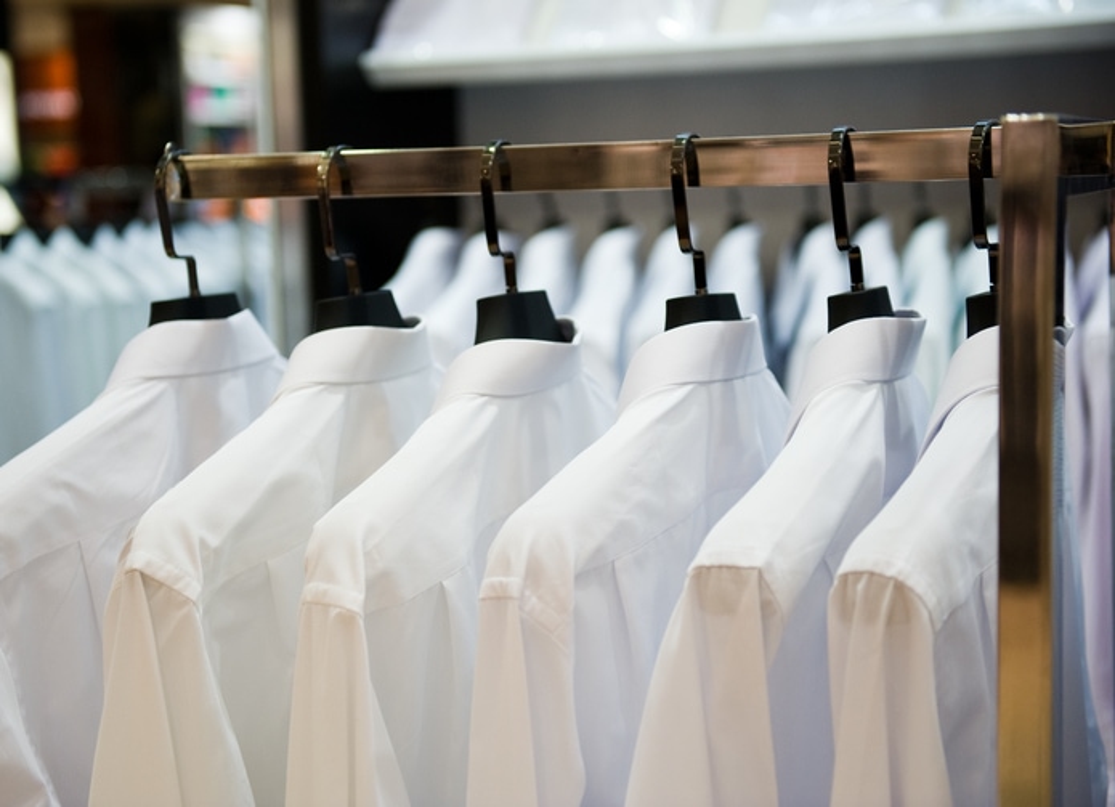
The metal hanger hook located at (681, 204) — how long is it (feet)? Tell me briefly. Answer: close to 0.3 ft
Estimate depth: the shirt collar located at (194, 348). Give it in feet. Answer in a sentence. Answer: I'd say 4.6 ft.
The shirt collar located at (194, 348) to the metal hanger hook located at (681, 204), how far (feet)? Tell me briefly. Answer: Roughly 1.2 ft in a straight line.
